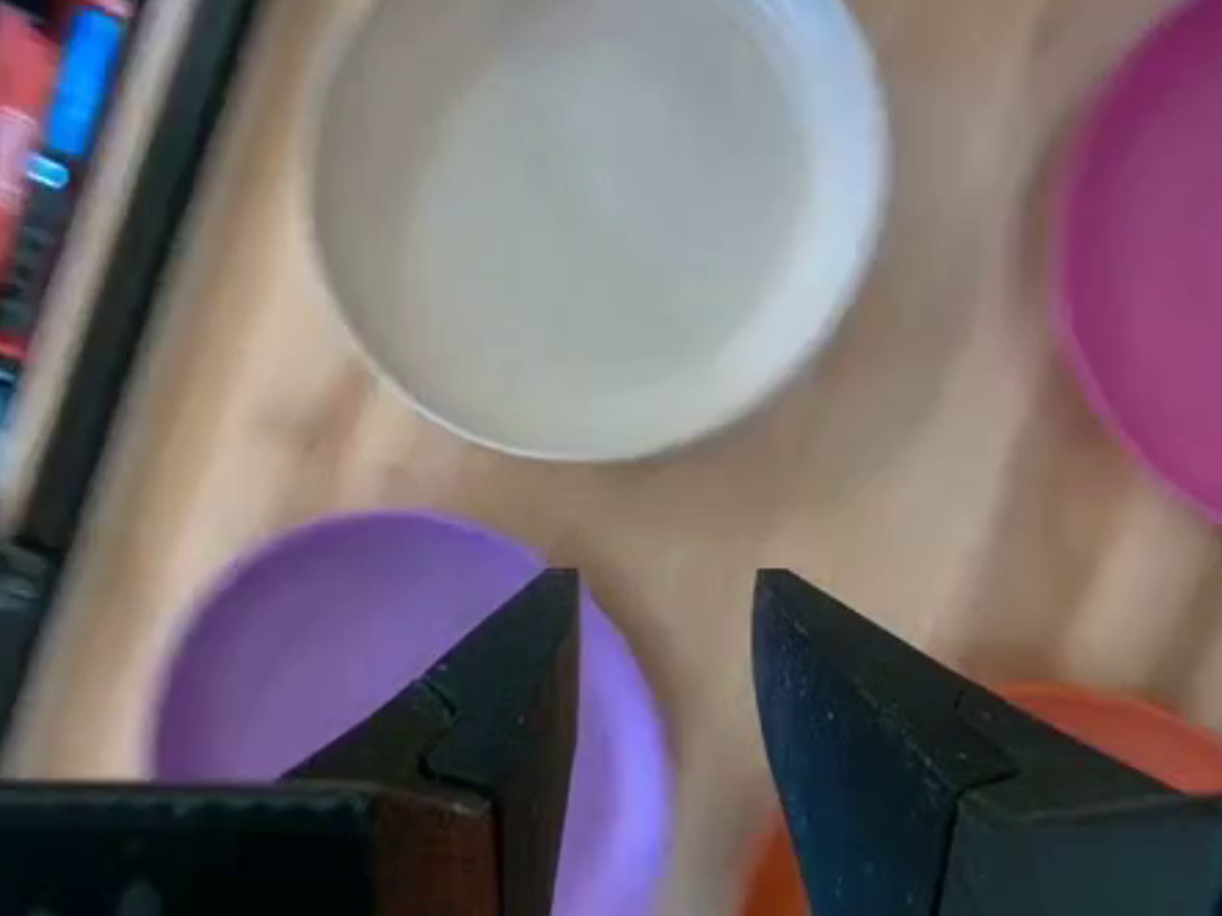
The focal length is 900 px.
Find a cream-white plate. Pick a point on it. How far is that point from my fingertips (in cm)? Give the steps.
Where the fingertips would meet: at (679, 611), depth ≈ 11.0 cm
Cream-white plate: at (597, 202), depth ≈ 32.7 cm
Ahead = object depth − fingertip depth = 32.7 − 11.0 = 21.7 cm
Right of the fingertips ≈ -1.0 cm
Down from the fingertips ≈ -11.1 cm
Total distance = √(ahead² + right² + down²) = √(21.7² + (-1.0)² + (-11.1)²) = 24.4 cm
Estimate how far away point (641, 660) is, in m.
0.328
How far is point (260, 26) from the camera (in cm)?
34.8
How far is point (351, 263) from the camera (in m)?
0.322
